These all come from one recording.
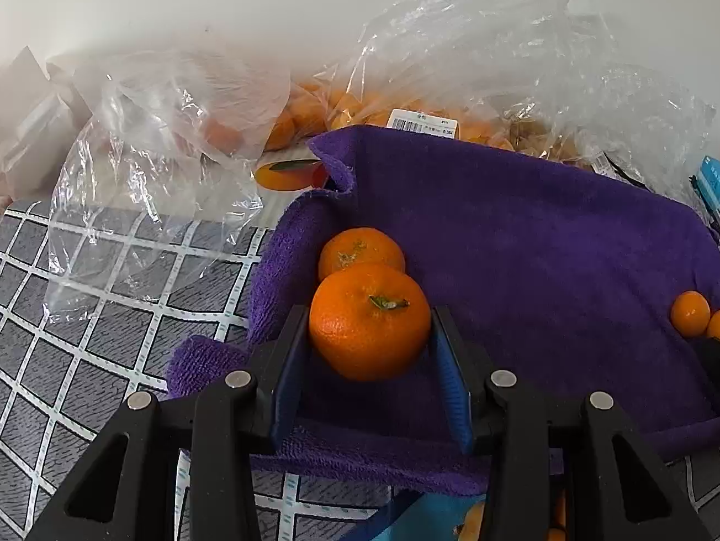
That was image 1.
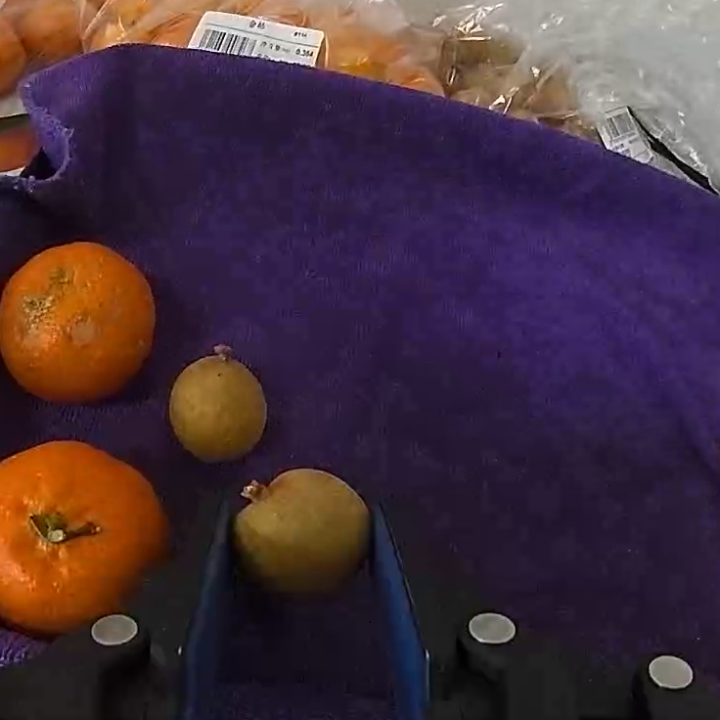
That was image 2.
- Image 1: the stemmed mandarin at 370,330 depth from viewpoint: 98 millimetres
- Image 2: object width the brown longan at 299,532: 26 millimetres
